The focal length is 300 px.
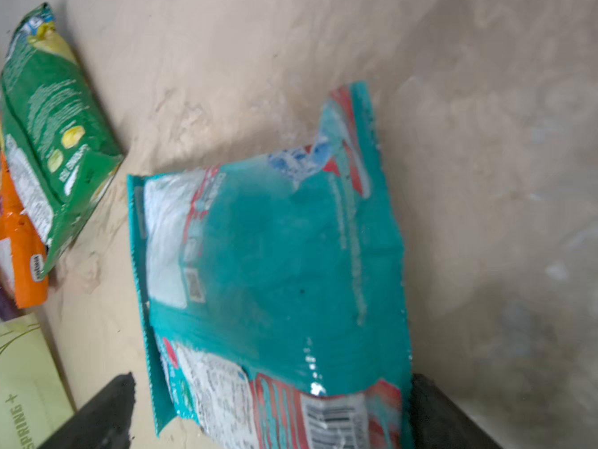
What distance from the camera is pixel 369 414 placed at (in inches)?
3.15

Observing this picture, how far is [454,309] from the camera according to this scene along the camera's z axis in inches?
3.97

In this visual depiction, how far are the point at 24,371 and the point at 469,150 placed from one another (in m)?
0.403

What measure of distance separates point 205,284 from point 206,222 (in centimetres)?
1.9

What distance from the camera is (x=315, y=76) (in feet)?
0.384

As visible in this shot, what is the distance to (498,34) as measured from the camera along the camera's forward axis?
0.089 metres

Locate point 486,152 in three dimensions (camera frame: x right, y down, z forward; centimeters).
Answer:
(5.3, -1.9, 9.3)

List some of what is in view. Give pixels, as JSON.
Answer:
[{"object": "teal snack packet", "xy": [271, 259]}]

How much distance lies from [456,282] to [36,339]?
390 millimetres

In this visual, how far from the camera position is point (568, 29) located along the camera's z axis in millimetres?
82

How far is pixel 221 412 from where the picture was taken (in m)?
0.106

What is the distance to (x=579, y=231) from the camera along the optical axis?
3.34 inches

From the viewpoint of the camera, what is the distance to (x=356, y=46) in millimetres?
108

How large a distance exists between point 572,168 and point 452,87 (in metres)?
0.036

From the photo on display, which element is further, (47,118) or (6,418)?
(6,418)

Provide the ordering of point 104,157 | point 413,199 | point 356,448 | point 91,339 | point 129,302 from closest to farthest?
point 356,448 < point 413,199 < point 104,157 < point 129,302 < point 91,339

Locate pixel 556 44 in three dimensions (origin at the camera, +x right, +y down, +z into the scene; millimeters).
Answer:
(65, -43, 84)

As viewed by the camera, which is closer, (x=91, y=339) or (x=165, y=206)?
(x=165, y=206)
